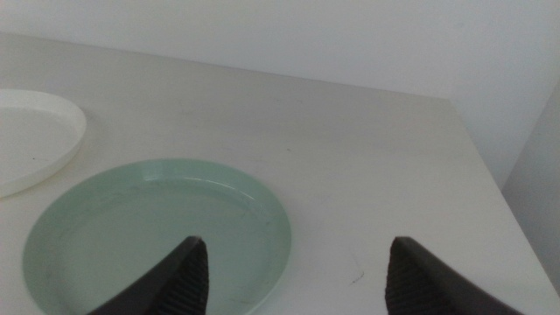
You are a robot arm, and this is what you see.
How far does the hand need to go straight ahead to be even with the mint green bowl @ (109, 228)? approximately 6.9 in
The mint green bowl, relative to the gripper: left side or right side? left
